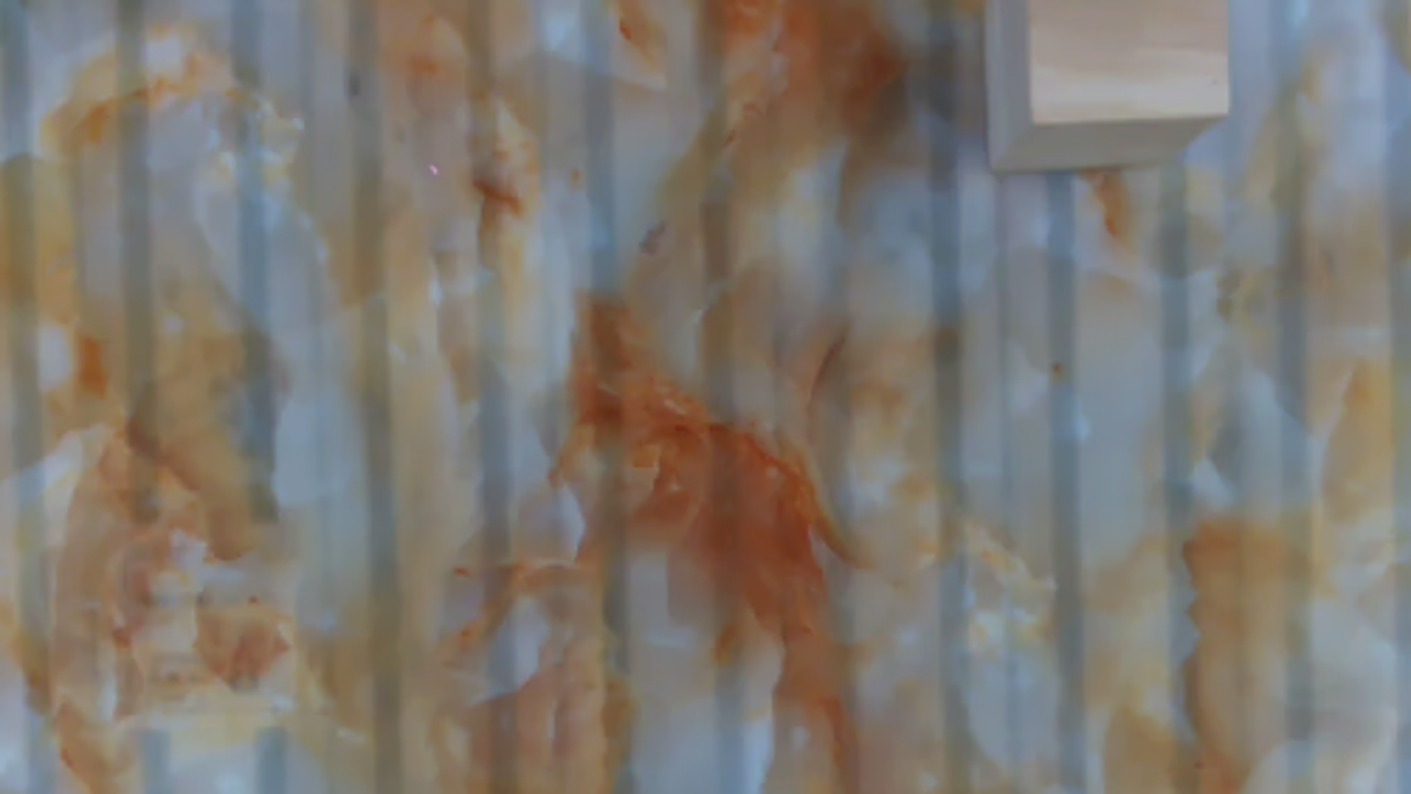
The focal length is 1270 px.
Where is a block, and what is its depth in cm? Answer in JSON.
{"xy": [1105, 63], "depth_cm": 38.6}
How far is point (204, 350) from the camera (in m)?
0.44
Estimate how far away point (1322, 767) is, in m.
0.45
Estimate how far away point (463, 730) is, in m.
0.45
